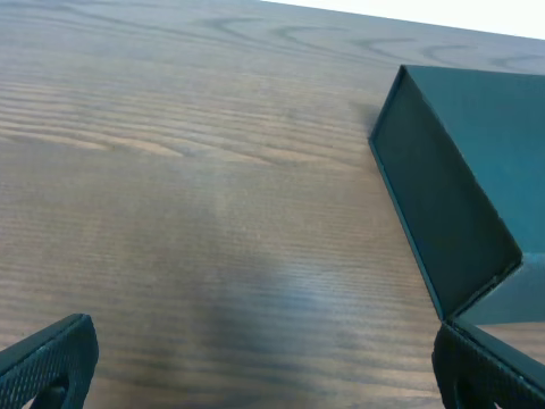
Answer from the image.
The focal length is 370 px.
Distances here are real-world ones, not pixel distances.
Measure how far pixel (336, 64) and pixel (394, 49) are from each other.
Estimated: 4.2 inches.

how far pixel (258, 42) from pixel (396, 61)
approx 7.1 inches

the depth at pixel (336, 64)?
Close to 17.7 inches.

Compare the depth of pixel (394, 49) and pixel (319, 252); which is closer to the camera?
Pixel (319, 252) is closer.

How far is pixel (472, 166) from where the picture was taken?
Somewhere near 8.7 inches.

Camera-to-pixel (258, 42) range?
It's about 17.9 inches away.

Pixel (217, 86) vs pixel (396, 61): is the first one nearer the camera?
Yes.

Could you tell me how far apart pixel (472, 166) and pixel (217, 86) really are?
That's roughly 10.1 inches.

